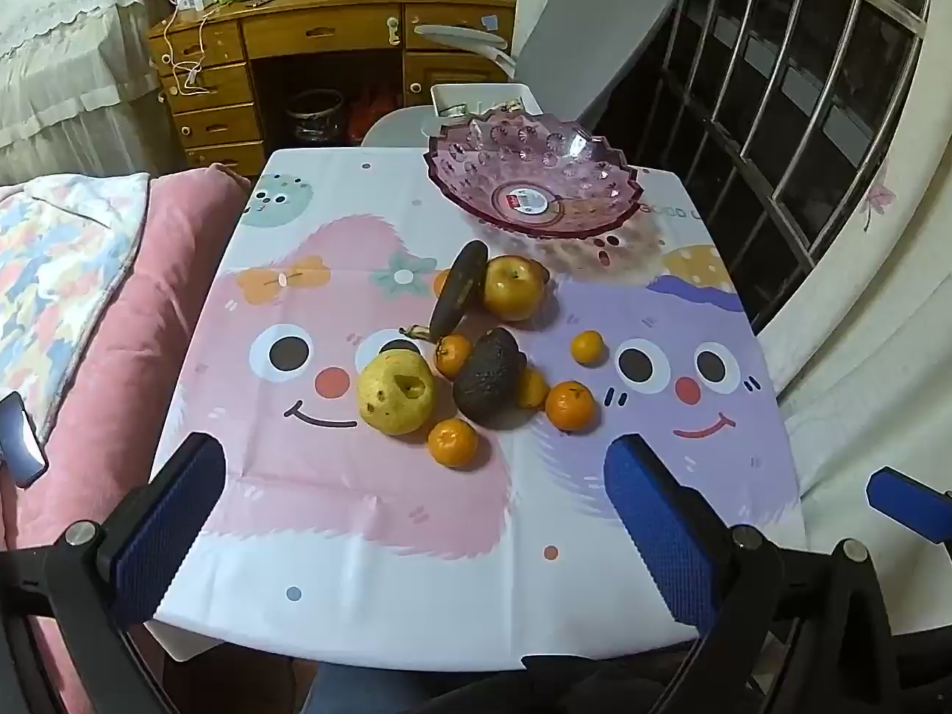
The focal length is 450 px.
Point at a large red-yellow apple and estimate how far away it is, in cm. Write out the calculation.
Position in the image: (512, 293)
Edges: (484, 284), (543, 293)
Apparent size = √((543 - 484)² + (293 - 284)²) = 60 px
True size ≈ 6.0 cm
Depth = focal length · true size / apparent size = 450 · 6.0 / 60 = 45.0 cm
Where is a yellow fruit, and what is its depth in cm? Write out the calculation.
Position in the image: (397, 387)
Edges: (396, 348), (396, 434)
Apparent size = 434 - 348 = 86 px
True size ≈ 7.2 cm
Depth = focal length · true size / apparent size = 450 · 7.2 / 86 = 37.7 cm
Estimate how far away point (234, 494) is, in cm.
35.7
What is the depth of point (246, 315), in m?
0.476
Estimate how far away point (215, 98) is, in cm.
129.6
